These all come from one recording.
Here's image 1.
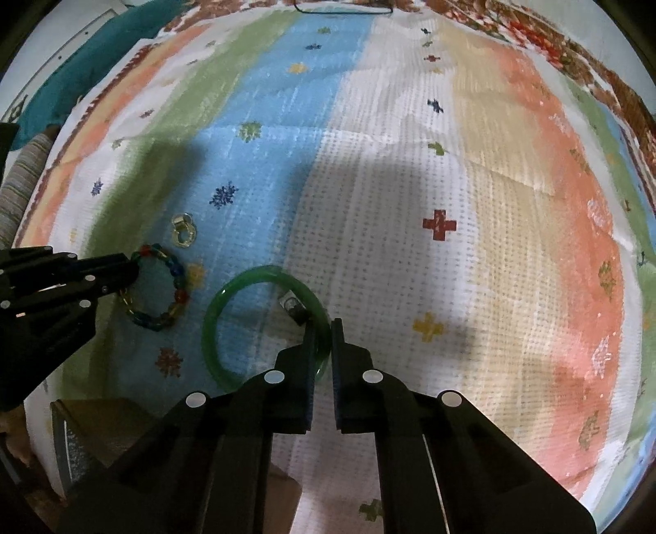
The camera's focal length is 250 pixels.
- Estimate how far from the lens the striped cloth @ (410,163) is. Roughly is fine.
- 15 centimeters
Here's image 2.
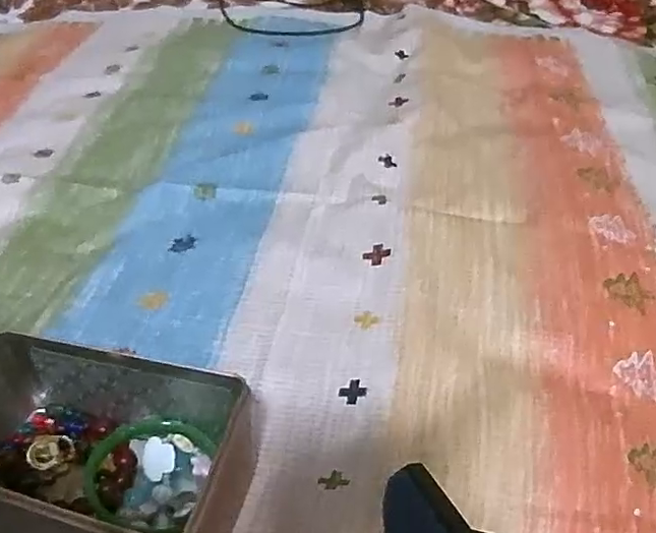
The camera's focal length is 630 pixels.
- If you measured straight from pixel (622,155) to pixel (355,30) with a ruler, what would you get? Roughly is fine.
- 36 centimeters
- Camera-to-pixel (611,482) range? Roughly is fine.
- 31 centimeters
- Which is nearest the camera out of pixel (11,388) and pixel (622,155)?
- Pixel (11,388)
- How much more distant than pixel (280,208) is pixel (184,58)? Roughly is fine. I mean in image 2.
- 22 centimeters
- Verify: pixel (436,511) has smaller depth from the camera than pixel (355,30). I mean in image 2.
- Yes
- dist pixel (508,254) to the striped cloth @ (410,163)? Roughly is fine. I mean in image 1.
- 9 centimeters
